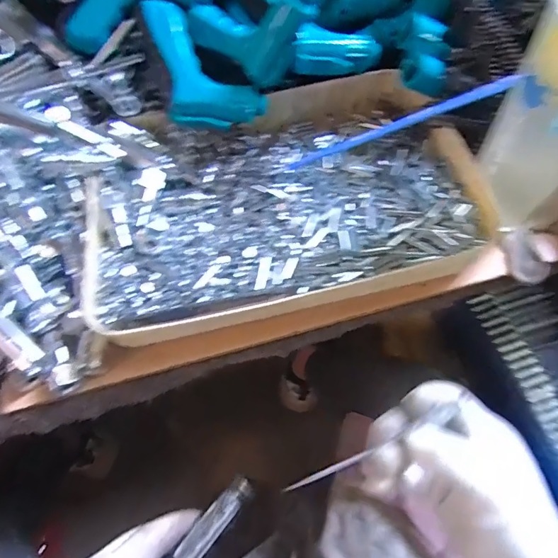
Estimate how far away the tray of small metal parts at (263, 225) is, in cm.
36.8
